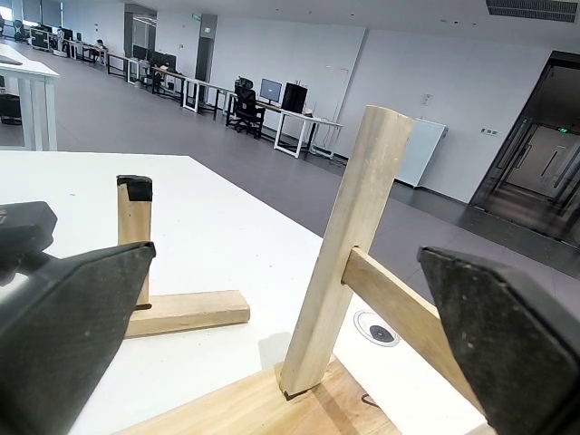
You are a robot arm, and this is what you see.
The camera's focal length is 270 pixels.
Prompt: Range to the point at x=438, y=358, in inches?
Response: Somewhere near 5.6 inches.

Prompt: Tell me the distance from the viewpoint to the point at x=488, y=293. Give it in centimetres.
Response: The camera is 6.3 centimetres from the point at x=488, y=293.

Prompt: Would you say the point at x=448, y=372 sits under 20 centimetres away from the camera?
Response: yep

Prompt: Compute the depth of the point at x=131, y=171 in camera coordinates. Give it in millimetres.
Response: About 578 millimetres.

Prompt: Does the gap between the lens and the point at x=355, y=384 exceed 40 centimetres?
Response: nope

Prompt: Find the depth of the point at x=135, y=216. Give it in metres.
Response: 0.210 metres, roughly.

